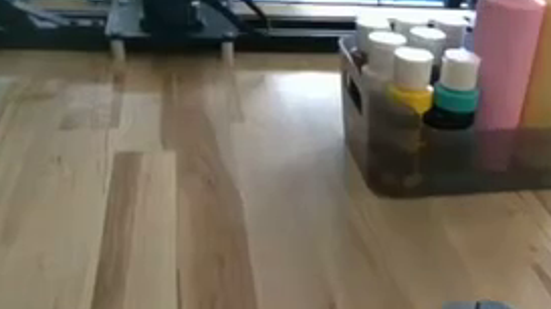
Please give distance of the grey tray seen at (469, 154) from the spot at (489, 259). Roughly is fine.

3 inches

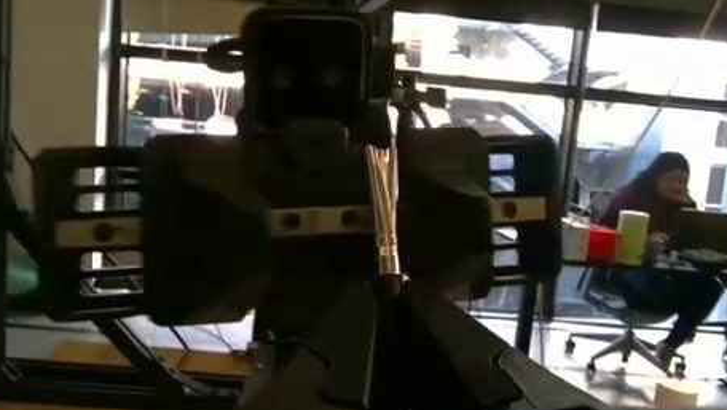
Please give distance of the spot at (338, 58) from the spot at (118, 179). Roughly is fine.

4 inches

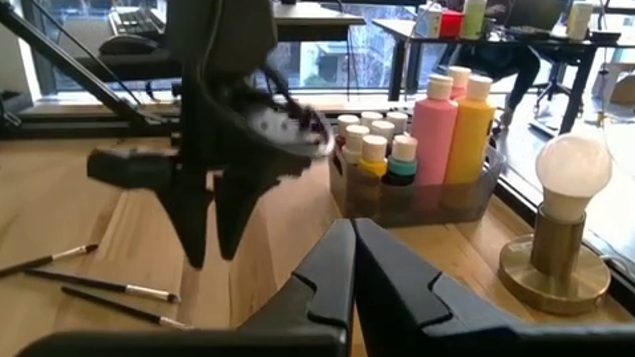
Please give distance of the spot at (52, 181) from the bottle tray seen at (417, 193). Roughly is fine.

19 inches

